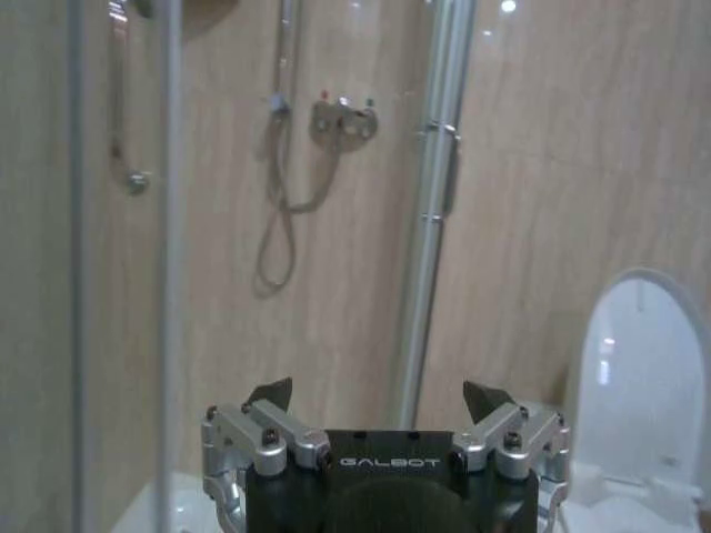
Prompt: What's the distance to the spot at pixel column 552, row 322 from the camera position (metres)? No need to be exact.
Response: Approximately 1.22 m.

Prompt: How much distance separates the camera from the spot at pixel column 160, row 410 (metres)? No need to be exact.
Response: Approximately 0.58 m.

Prompt: Which of these is closer to the viewer: the spot at pixel column 341, row 406 or the spot at pixel column 578, row 496?
Response: The spot at pixel column 578, row 496.

